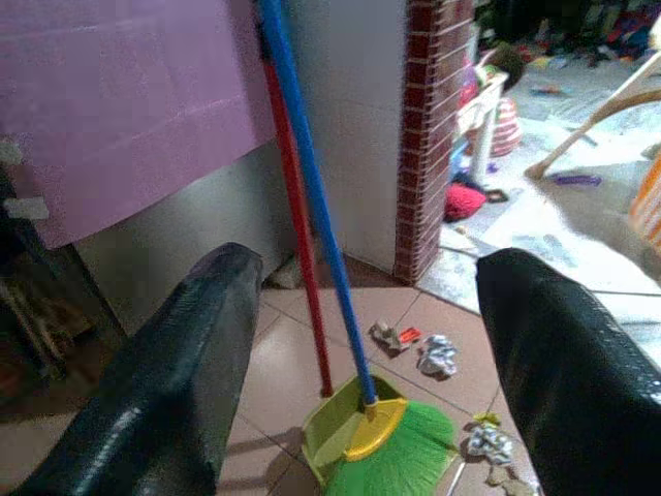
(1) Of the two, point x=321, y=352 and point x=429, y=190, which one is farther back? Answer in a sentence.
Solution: The farther one is point x=429, y=190.
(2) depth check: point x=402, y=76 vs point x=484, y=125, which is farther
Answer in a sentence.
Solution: Point x=484, y=125 lies farther out.
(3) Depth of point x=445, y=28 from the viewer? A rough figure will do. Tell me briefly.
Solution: Roughly 0.84m.
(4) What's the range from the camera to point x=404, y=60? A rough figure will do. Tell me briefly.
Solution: About 0.89m from the camera.
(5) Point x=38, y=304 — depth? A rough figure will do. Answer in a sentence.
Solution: Point x=38, y=304 sits about 0.93m away.
